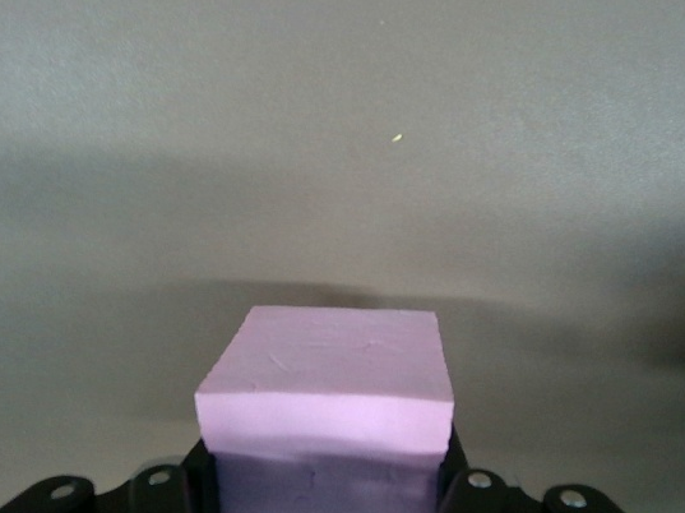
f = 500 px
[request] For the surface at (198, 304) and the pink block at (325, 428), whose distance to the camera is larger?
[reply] surface at (198, 304)
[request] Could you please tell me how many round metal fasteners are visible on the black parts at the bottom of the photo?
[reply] There are four round metal fasteners visible.
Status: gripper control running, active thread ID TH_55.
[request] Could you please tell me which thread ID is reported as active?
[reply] The active thread ID is TH_55.
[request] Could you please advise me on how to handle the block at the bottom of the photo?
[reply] Hold it gently by its sides with even pressure, as its surface already shows some small marks.
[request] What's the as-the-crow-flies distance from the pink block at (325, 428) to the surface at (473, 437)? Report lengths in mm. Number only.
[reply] 142
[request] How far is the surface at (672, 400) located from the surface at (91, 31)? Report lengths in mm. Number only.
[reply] 312
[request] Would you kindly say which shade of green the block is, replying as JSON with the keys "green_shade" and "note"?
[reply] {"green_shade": null, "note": "The block is not green; it is light pink."}
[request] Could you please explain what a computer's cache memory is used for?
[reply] Cache memory keeps frequently used data close to the processor so it can be reached more quickly.
